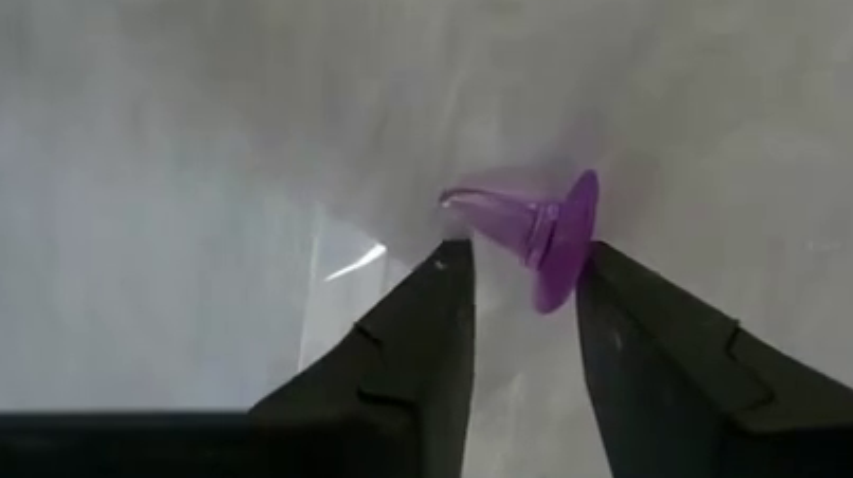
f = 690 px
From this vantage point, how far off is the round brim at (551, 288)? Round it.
Roughly 4 in.

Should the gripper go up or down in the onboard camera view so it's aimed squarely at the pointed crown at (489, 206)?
Up.

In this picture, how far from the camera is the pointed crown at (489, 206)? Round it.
Roughly 4 in.

